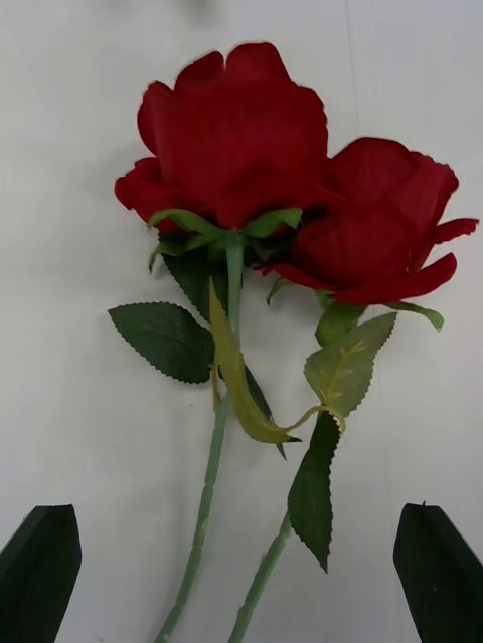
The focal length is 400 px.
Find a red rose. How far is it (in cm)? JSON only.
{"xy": [235, 142], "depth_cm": 13.7}
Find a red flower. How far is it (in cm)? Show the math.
Position in the image: (392, 208)
Edge pixels: (347, 301), (419, 153)
Apparent size = √((419 - 347)² + (301 - 153)²) = 165 px
True size ≈ 6.7 cm
Depth = focal length · true size / apparent size = 400 · 6.7 / 165 = 16.2 cm
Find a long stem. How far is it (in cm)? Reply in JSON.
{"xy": [233, 242], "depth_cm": 16.5}
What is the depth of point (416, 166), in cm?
15.6
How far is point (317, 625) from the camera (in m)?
0.220
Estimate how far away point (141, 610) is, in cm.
19.7
